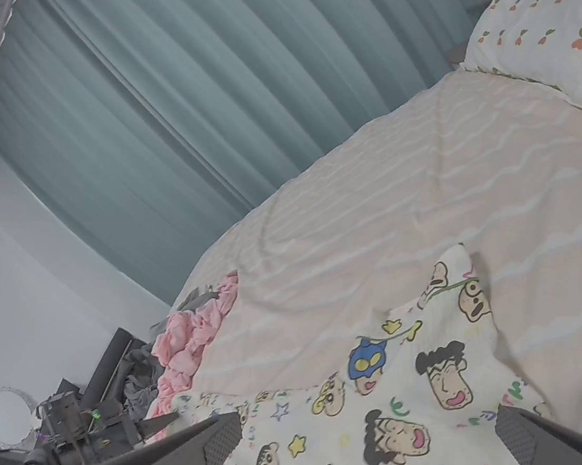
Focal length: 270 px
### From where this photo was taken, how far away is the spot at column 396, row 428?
around 0.164m

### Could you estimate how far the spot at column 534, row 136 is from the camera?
around 0.278m

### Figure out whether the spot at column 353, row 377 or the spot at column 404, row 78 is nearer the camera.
the spot at column 353, row 377

